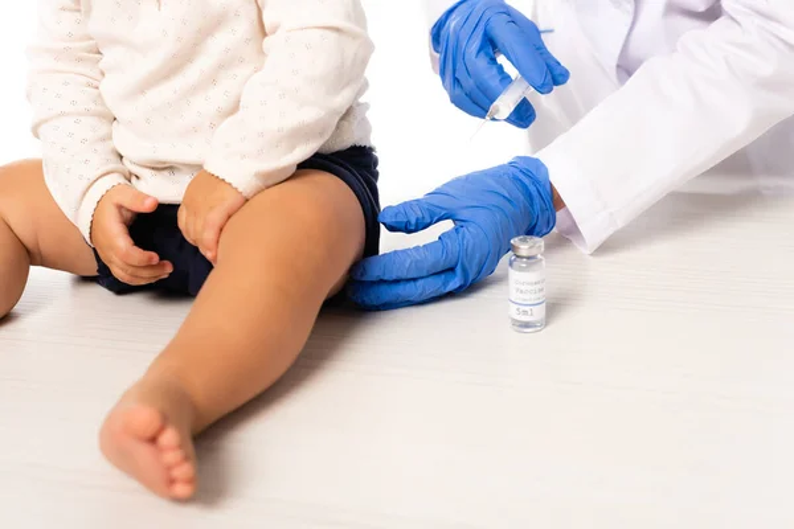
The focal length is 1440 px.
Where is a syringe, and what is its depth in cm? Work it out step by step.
Pixel: (506, 102)
Edge pixels: (470, 140), (526, 81)
Size in pixels = √((526 − 470)² + (140 − 81)²) = 81 px
Physical size ≈ 5.6 cm
Depth = focal length × physical size ÷ size in pixels = 1440 × 5.6 ÷ 81 = 99.6 cm
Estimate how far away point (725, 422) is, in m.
0.78
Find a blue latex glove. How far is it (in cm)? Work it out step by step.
Pixel: (465, 242)
Edge pixels: (353, 300), (547, 176)
Size in pixels = √((547 − 353)² + (300 − 176)²) = 230 px
Physical size ≈ 15.1 cm
Depth = focal length × physical size ÷ size in pixels = 1440 × 15.1 ÷ 230 = 94.5 cm
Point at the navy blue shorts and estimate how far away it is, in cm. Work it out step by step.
Pixel: (197, 266)
Edge pixels: (97, 279), (377, 176)
Size in pixels = √((377 − 97)² + (279 − 176)²) = 298 px
Physical size ≈ 19.2 cm
Depth = focal length × physical size ÷ size in pixels = 1440 × 19.2 ÷ 298 = 92.8 cm
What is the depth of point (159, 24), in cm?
90.5
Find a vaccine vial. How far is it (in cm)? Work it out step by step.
Pixel: (527, 284)
Edge pixels: (526, 236), (527, 331)
Size in pixels = √((527 − 526)² + (331 − 236)²) = 95 px
Physical size ≈ 5.8 cm
Depth = focal length × physical size ÷ size in pixels = 1440 × 5.8 ÷ 95 = 87.9 cm
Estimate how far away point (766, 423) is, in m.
0.78
